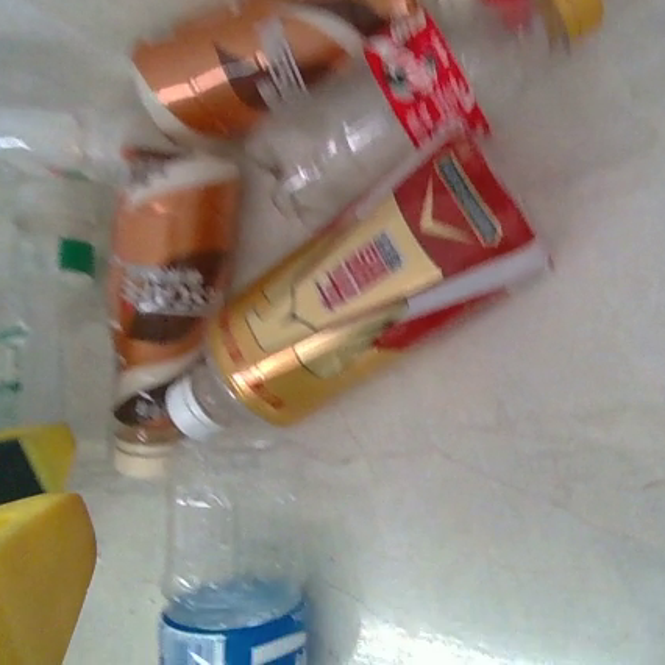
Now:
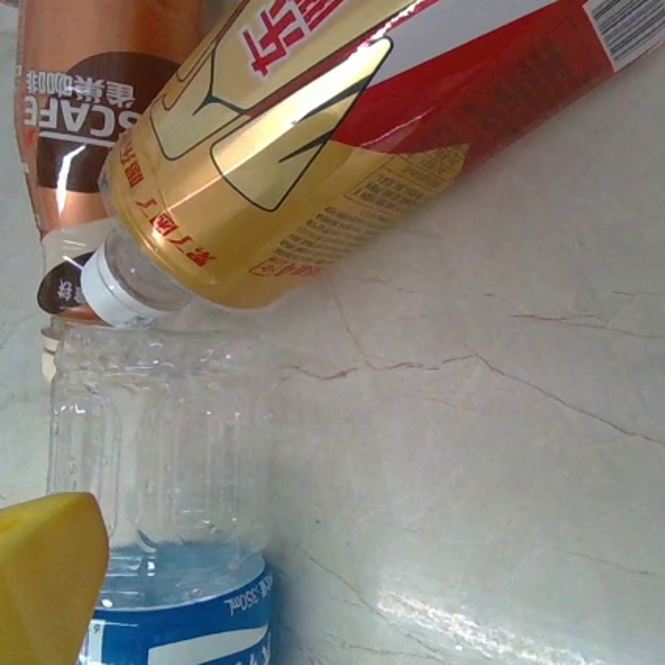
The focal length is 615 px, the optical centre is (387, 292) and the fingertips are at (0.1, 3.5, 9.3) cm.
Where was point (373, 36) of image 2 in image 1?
[398, 301]
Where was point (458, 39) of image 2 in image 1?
[443, 304]
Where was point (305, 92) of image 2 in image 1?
[357, 324]
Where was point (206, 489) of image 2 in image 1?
[266, 547]
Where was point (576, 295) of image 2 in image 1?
[495, 414]
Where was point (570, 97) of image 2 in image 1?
[490, 308]
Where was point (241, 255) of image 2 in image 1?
[301, 401]
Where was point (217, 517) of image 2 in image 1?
[272, 564]
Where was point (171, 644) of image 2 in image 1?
[261, 647]
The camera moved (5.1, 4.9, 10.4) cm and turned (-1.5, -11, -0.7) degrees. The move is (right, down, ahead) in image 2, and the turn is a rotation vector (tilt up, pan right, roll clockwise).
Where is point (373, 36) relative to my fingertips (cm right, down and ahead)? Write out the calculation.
Match in image 1: (398, 301)
Lens distortion: small
With the camera's turn undone = (398, 301) rotated by (1.5, 11, 0.7) degrees = (518, 286)
Shift in y = 286 - 36 = 250 px
Pixels from centre = 286 - 292 = -6 px
Depth = (focal length * move down - pixels from centre * move ahead) / shift = (615 * 4.9 - (-6) * 10.4) / 250 = (3013.5 - (-62.4)) / 250 = 3075.9 / 250 = 12.3 cm
Right of the camera = (x - centre x) * depth / focal length = (373 - 387) * 12.3 / 615 = -0.3 cm
Down from the camera = (y - centre y) * depth / focal length = (36 - 292) * 12.3 / 615 = -5.1 cm
Offset = (right, down, depth) - fingertips = (-0.3, -5.1, 12.3) - (0.1, 3.5, 9.3) = (-0.4, -8.6, 3.0) cm
Would the fingertips close on that exact spot? no
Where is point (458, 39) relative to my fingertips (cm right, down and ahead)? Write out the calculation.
Match in image 1: (443, 304)
Lens distortion: small
With the camera's turn undone = (443, 304) rotated by (1.5, 11, 0.7) degrees = (566, 289)
Shift in y = 289 - 39 = 250 px
Pixels from centre = 289 - 292 = -3 px
Depth = (focal length * move down - pixels from centre * move ahead) / shift = (615 * 4.9 - (-3) * 10.4) / 250 = (3013.5 - (-31.2)) / 250 = 3044.7 / 250 = 12.2 cm
Right of the camera = (x - centre x) * depth / focal length = (458 - 387) * 12.2 / 615 = 1.4 cm
Down from the camera = (y - centre y) * depth / focal length = (39 - 292) * 12.2 / 615 = -5.0 cm
Offset = (right, down, depth) - fingertips = (1.4, -5.0, 12.2) - (0.1, 3.5, 9.3) = (1.3, -8.5, 2.9) cm
Would the fingertips close on that exact spot? no
